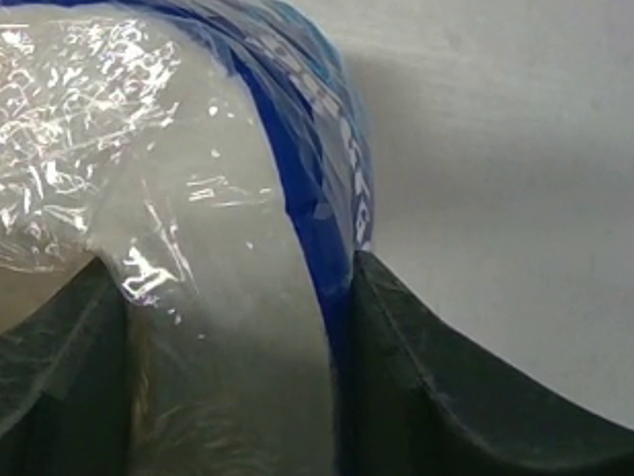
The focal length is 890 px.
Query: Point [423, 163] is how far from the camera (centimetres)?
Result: 30.6
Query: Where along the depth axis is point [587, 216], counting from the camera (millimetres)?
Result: 298
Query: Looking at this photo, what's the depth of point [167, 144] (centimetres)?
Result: 11.7
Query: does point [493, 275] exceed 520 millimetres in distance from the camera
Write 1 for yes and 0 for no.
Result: 0
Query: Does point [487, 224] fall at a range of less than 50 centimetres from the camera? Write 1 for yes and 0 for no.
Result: 1
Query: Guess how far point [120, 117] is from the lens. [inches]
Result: 4.6
